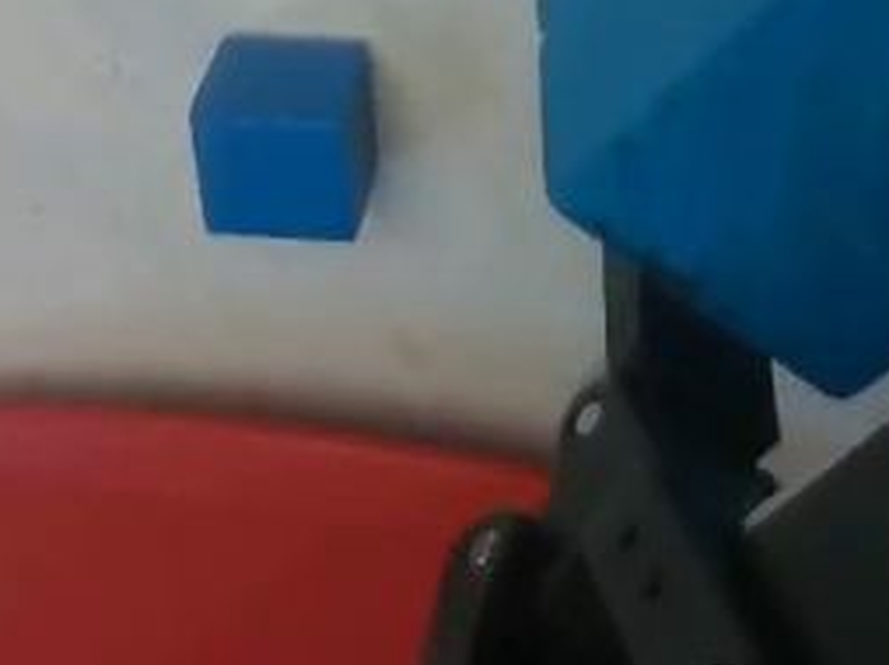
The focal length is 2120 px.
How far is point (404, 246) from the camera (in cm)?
43.7
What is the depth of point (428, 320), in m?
0.448
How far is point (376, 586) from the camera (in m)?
0.498
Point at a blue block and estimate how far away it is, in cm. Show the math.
Pixel: (281, 110)
Edges: (283, 36), (283, 236)
Size in pixels = 236 - 36 = 200 px
Physical size ≈ 3.8 cm
Distance from the camera = focal length · physical size / size in pixels = 2120 · 3.8 / 200 = 40.3 cm
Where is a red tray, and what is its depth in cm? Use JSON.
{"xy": [117, 638], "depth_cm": 52.1}
